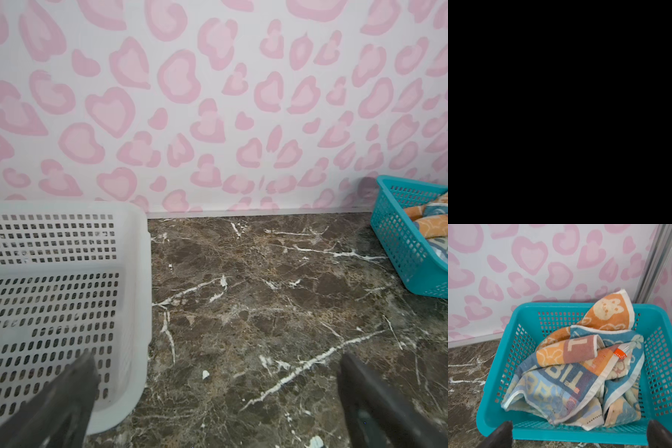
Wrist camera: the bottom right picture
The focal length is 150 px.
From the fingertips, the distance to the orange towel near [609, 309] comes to 0.27 m.
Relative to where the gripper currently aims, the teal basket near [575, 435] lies 0.00 m left and 0.12 m down.
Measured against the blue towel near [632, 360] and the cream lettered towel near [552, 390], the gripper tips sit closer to the cream lettered towel.
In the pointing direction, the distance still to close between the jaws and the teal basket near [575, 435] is 0.07 m.
